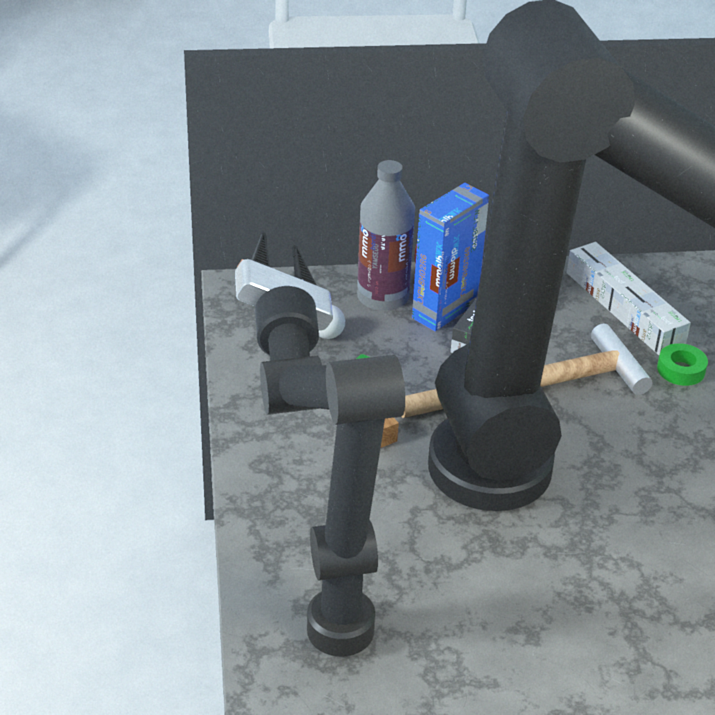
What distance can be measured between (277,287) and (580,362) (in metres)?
0.465

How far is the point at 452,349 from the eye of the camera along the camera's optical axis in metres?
1.882

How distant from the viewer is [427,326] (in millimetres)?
1923

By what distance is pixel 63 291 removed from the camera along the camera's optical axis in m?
3.222

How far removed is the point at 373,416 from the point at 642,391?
67.6 centimetres

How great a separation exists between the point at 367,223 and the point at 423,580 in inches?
19.46

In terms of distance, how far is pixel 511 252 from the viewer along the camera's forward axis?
4.898 feet

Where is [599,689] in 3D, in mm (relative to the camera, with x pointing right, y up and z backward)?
(238, -327, -1489)

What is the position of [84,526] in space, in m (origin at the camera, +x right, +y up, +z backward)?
(-0.487, -0.301, -2.693)

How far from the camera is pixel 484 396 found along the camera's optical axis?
1611mm

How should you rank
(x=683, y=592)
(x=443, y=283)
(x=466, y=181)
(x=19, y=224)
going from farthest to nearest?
(x=19, y=224) → (x=466, y=181) → (x=443, y=283) → (x=683, y=592)

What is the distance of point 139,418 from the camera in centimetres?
291.8

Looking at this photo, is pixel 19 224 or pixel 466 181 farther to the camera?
pixel 19 224

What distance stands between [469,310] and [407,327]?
0.086 meters

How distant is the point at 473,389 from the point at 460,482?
0.369 ft

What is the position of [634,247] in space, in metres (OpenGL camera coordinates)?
(0.444, 0.177, -2.428)

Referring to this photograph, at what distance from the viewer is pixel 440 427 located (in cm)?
172.7

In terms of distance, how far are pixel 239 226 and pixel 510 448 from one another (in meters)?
0.828

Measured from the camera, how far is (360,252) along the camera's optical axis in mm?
1920

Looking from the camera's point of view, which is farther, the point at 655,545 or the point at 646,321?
the point at 646,321

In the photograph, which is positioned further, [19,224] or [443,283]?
[19,224]

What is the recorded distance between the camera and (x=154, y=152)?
365.9 centimetres

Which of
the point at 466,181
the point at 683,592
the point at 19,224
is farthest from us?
the point at 19,224
